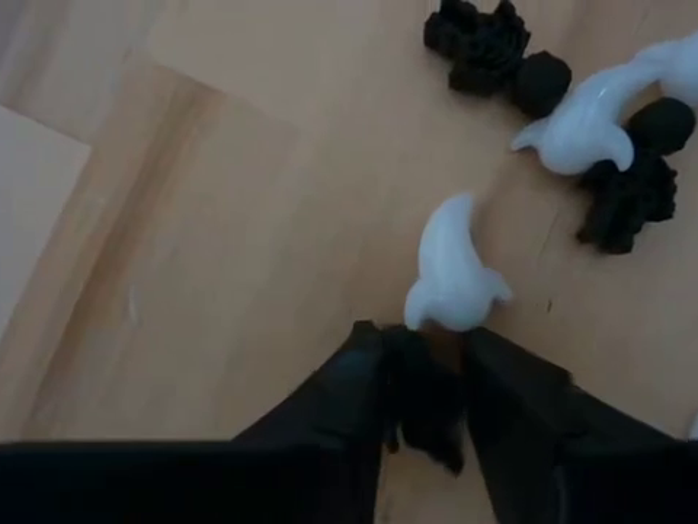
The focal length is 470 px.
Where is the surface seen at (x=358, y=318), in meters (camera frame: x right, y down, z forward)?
(0.002, 0.013, 0.107)

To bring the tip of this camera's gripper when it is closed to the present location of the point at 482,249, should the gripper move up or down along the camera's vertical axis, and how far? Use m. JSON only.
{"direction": "up", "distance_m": 0.023}

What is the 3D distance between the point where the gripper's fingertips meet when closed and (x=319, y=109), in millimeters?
61

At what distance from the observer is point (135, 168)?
0.114m

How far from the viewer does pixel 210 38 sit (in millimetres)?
113

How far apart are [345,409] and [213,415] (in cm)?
5.6

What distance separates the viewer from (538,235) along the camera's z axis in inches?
4.01

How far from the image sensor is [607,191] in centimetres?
9.4

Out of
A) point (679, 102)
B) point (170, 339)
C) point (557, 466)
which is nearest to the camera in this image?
point (557, 466)

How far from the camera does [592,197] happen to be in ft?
0.325

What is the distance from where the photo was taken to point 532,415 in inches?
2.57

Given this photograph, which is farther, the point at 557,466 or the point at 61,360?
the point at 61,360

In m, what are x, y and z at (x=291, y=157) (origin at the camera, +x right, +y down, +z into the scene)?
(-0.013, -0.024, 0.110)

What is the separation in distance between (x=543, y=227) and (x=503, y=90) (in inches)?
1.26

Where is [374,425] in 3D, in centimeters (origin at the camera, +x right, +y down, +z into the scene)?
(0.5, 2.8, 8.1)

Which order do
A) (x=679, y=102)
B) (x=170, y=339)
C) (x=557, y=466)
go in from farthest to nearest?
(x=170, y=339) > (x=679, y=102) > (x=557, y=466)

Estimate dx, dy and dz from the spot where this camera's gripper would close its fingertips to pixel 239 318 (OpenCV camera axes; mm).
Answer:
(-44, -7, 2)

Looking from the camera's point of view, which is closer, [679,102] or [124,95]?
[679,102]

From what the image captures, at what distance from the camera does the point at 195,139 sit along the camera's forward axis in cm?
11.3

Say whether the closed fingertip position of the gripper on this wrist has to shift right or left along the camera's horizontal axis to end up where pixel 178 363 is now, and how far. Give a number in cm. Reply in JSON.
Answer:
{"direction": "left", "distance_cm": 5.9}

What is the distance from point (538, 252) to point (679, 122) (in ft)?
0.125

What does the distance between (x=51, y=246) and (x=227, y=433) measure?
60mm

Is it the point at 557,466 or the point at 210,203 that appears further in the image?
the point at 210,203

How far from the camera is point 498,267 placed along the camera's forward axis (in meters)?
0.103

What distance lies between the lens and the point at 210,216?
112 millimetres

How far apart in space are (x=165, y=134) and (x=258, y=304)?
45 mm

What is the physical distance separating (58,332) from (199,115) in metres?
0.061
